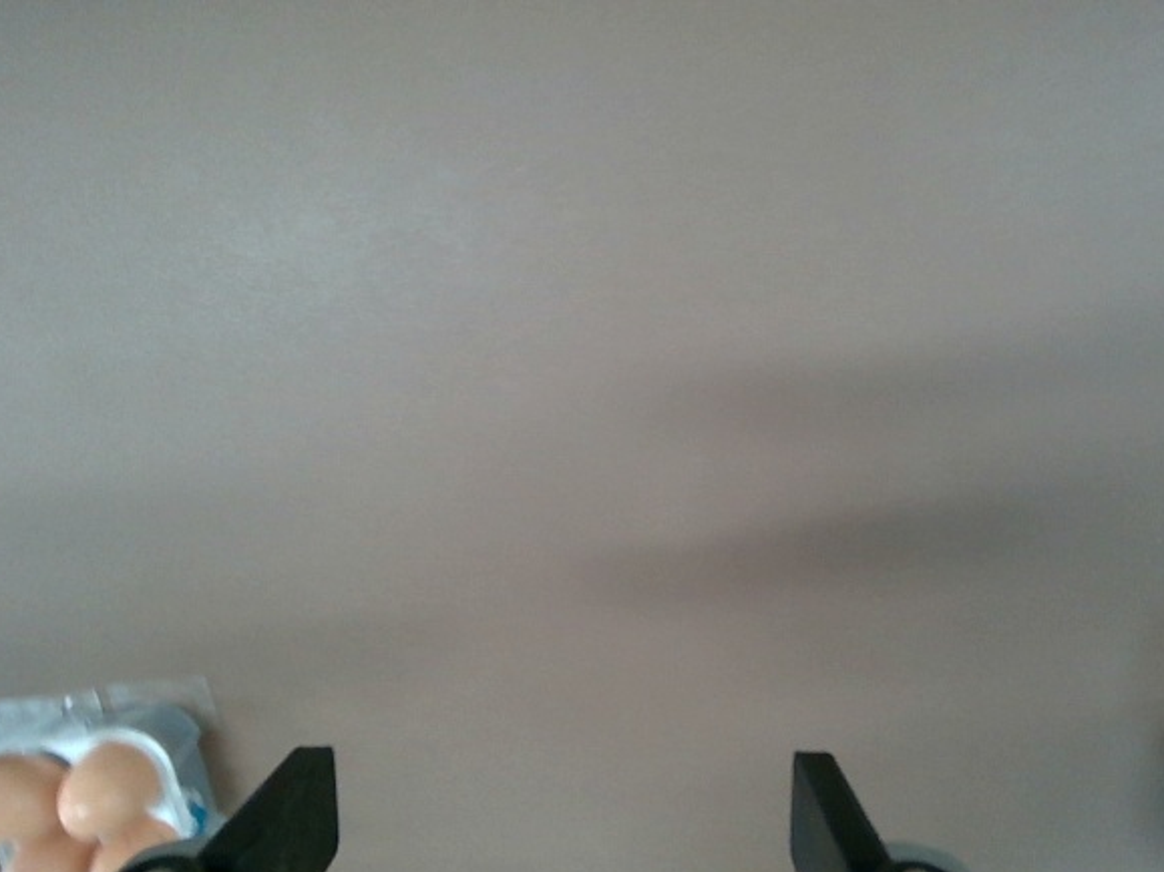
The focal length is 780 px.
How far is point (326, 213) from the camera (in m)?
0.353
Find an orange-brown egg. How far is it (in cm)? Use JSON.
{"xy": [109, 788], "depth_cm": 37.8}
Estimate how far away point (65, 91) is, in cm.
34.4
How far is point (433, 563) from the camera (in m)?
0.393
